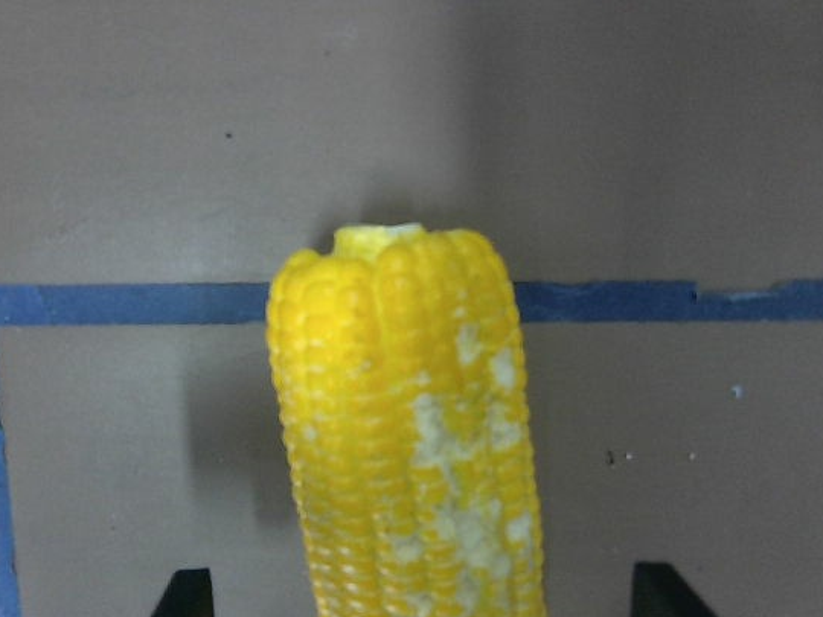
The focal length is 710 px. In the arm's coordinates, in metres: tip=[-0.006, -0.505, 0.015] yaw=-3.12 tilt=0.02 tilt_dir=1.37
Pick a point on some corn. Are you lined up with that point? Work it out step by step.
Corn: pixel (393, 329)
Spot straight below the gripper: (417, 585)
Error right in the picture: about -0.005 m
Error up in the picture: about 0.062 m
Picture right, in the arm's axes = (cos(yaw), sin(yaw)) = (cos(-3.12), sin(-3.12)) = (-1.000, -0.022)
Picture up, in the arm's axes = (-sin(yaw), cos(yaw)) = (0.022, -1.000)
Move = error right * picture right + error up * picture up = -0.005 * (-1.000, -0.022) + 0.062 * (0.022, -1.000) = (0.006, -0.062) m
Goal = tip + move = (-0.006, -0.505) + (0.006, -0.062) = (0.000, -0.567) m
Distance to move = sqrt(0.006^2 + (-0.062)^2) = 0.062 m
Lined up (within 0.02 m)? 0.062 >= 0.02, so no
